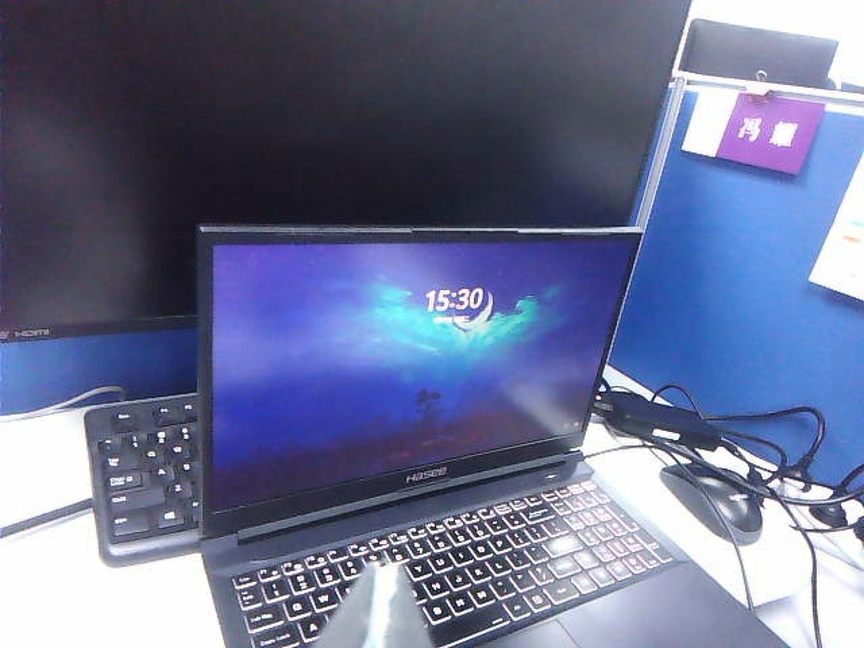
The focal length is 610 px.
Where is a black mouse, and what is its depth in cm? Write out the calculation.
Pixel: (736, 505)
Edges: (697, 517), (731, 484)
Span in the image = √((731 - 697)² + (517 - 484)²) = 47 px
Physical span ≈ 4.6 cm
Depth = focal length · physical span / span in the image = 610 · 4.6 / 47 = 59.7 cm
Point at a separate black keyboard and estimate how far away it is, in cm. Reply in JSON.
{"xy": [142, 442], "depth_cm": 49.6}
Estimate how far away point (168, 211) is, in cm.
45.3
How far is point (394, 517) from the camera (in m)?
0.494
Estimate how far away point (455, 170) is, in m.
0.555
